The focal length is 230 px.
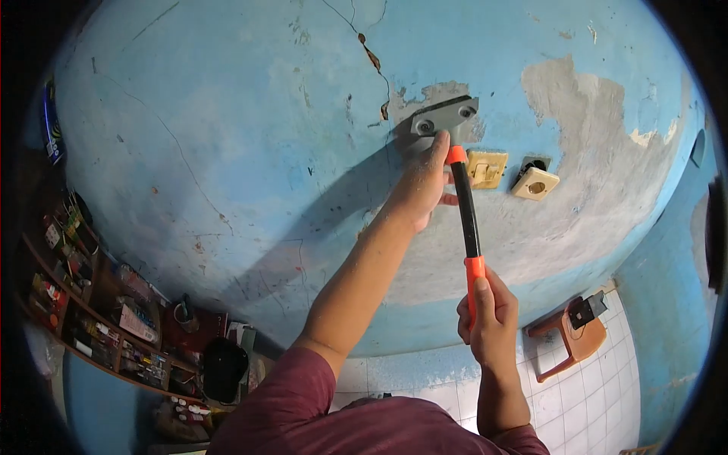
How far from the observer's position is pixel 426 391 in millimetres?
1231

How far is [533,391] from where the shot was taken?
110.7 cm

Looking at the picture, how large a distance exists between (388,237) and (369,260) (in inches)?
1.54

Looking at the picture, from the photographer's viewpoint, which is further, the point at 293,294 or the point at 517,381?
the point at 293,294

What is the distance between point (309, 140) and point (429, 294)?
1.869 ft

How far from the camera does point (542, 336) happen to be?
4.450 ft

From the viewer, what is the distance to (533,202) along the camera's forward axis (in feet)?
1.385

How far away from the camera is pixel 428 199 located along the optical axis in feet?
0.843

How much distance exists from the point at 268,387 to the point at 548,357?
207.6cm

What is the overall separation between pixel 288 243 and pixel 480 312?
15.31 inches

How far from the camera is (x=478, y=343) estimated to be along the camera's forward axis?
228 mm

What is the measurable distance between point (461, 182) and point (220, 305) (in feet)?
2.860

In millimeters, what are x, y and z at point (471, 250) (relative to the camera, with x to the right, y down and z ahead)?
(127, 20, 266)

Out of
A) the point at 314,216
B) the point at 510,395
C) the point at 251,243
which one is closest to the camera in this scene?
the point at 510,395

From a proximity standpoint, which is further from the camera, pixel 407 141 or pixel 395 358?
pixel 395 358

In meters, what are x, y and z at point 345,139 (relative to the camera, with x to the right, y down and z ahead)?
(-0.032, -0.135, 0.308)

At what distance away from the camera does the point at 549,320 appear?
53.97 inches

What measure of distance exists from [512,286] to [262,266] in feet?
2.698

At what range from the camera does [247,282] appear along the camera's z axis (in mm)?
597

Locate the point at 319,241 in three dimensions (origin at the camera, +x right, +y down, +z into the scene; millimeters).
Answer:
(-101, 14, 476)

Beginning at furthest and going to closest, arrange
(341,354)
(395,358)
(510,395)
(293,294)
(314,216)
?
(395,358) > (293,294) > (314,216) > (341,354) > (510,395)

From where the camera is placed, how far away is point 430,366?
1377 millimetres
